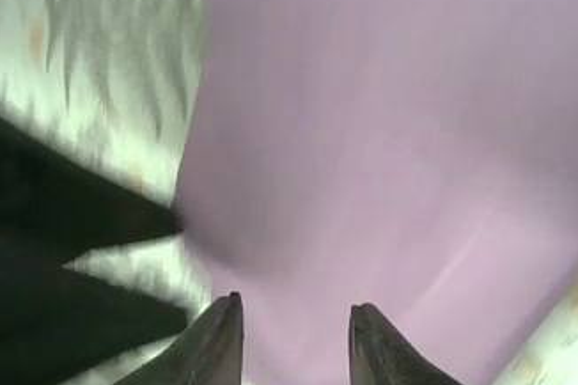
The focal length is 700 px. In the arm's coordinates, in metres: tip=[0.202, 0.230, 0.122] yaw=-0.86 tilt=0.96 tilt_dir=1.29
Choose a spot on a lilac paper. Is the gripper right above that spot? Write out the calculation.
Lilac paper: pixel (484, 7)
Spot straight below the gripper: (495, 257)
Offset right in the picture ≈ -0.006 m
Offset up in the picture ≈ 0.082 m
Picture right, in the arm's axes = (cos(yaw), sin(yaw)) = (cos(-0.86), sin(-0.86)) = (0.652, -0.758)
Picture up, in the arm's axes = (-sin(yaw), cos(yaw)) = (0.758, 0.652)
Move = offset right * picture right + offset up * picture up = -0.006 * (0.652, -0.758) + 0.082 * (0.758, 0.652) = (0.058, 0.058) m
Target = tip + move = (0.202, 0.230) + (0.058, 0.058) = (0.260, 0.288) m
Distance to move = sqrt(0.058^2 + 0.058^2) = 0.082 m
Lined up (within 0.02 m)? 0.082 >= 0.02, so no
